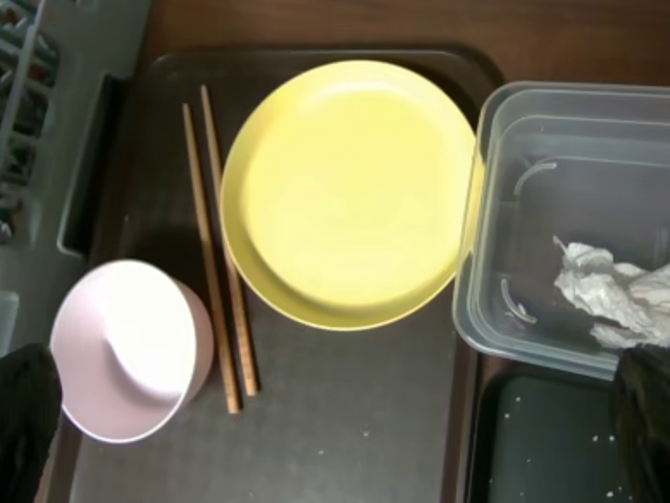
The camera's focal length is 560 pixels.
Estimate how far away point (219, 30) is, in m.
0.47
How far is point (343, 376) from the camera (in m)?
0.37
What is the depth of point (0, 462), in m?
0.08
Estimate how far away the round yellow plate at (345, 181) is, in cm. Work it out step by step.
Physical size ≈ 18.8 cm
Edge pixels: (322, 328), (365, 62)
Apparent size = √((365 - 322)² + (328 - 62)²) = 269 px
Distance from the camera = focal length × physical size / apparent size = 560 × 18.8 / 269 = 39.1 cm
